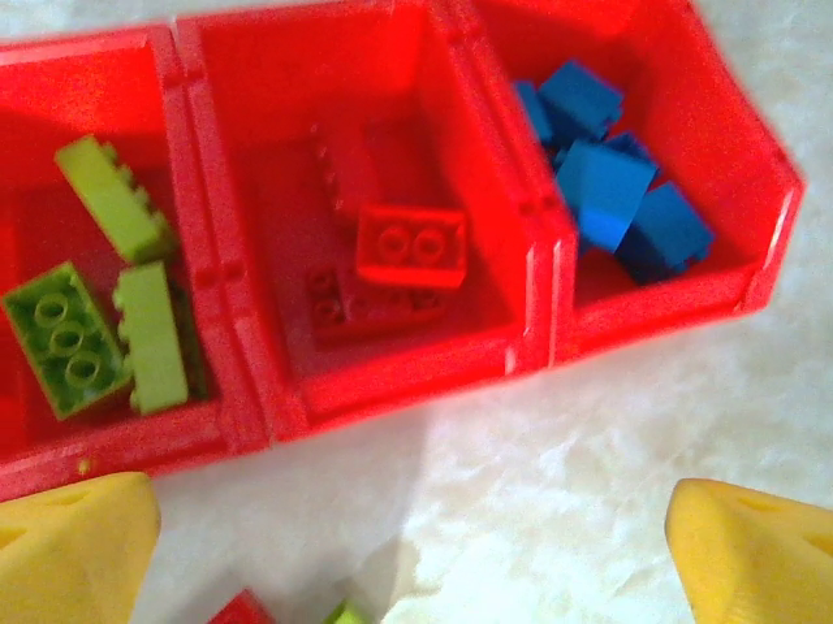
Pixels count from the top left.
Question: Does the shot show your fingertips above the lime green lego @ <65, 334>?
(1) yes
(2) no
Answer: 2

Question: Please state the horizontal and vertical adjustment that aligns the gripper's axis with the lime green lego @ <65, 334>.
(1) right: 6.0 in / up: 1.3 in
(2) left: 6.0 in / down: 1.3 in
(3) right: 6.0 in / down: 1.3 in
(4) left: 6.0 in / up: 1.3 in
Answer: 2

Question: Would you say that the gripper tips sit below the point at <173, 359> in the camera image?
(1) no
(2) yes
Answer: 2

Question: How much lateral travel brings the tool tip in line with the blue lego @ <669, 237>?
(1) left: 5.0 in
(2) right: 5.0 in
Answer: 2

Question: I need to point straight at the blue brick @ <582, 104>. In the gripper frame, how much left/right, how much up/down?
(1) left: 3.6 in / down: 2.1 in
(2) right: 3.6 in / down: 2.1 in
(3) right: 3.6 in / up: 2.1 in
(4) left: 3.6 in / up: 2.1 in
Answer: 3

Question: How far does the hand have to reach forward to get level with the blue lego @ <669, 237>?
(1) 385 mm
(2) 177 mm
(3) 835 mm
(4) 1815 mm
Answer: 2

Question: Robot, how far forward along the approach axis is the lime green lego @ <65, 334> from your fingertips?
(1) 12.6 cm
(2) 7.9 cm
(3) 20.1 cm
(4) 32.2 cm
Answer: 1

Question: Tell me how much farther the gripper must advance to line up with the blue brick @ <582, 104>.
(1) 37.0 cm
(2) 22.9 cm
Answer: 2

